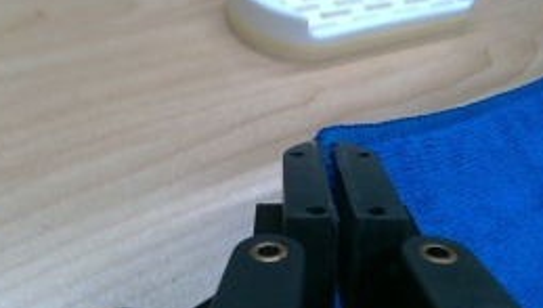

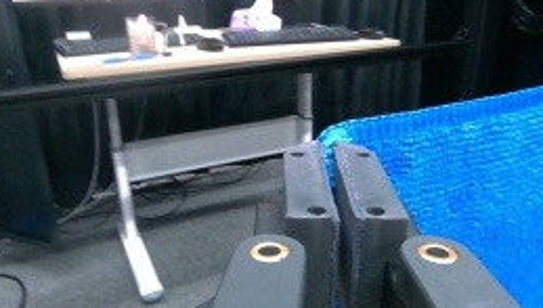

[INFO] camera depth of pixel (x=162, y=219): 185.2 centimetres
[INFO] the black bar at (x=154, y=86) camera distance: 98.8 centimetres
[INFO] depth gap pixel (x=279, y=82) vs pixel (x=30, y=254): 42.7 centimetres
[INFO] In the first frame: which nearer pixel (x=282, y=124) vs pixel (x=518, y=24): pixel (x=282, y=124)
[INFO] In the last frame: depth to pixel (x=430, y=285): 6.2 centimetres
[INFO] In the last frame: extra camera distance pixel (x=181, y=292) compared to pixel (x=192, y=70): 39.8 centimetres
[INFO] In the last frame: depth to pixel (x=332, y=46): 129.1 centimetres
